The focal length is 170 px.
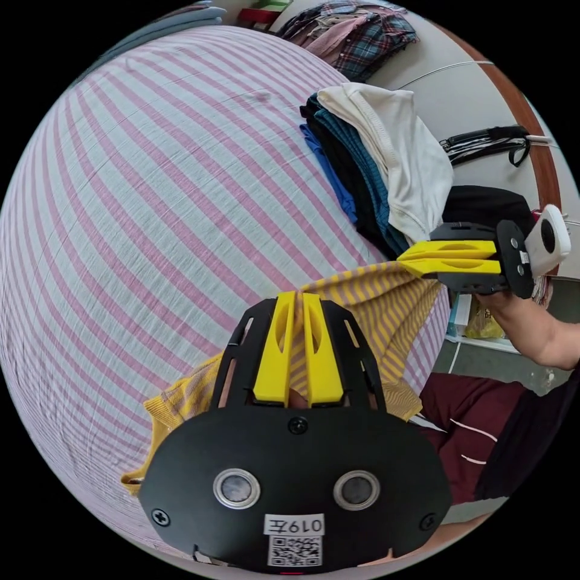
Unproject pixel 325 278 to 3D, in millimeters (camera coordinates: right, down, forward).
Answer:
(31, -14, 154)

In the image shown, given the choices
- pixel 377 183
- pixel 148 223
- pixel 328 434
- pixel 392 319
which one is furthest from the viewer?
pixel 392 319

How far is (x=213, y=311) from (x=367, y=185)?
0.604 ft

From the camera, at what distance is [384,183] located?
0.420 ft

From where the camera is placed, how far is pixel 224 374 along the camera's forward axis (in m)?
0.068

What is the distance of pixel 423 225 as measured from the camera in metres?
0.141

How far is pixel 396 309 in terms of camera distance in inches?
7.96

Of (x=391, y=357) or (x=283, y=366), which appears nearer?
(x=283, y=366)

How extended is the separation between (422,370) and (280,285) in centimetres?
38.3

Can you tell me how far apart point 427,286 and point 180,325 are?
33.2 centimetres

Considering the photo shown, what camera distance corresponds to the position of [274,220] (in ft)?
0.451

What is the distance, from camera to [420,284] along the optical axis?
217mm

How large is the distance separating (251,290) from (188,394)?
10.1 cm

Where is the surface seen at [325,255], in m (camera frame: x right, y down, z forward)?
(0.033, -0.037, 0.162)

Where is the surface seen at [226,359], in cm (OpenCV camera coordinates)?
(-3.1, 3.1, 7.4)

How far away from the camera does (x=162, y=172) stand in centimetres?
9.1

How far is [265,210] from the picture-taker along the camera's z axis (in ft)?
0.437

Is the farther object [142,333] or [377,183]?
[377,183]

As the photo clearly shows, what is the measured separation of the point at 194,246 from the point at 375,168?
173 mm

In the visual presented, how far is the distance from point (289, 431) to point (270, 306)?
0.072m

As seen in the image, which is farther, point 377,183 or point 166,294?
point 377,183

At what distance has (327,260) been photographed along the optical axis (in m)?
0.164

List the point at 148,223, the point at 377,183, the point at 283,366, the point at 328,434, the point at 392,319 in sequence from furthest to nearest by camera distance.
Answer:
the point at 392,319, the point at 377,183, the point at 148,223, the point at 283,366, the point at 328,434
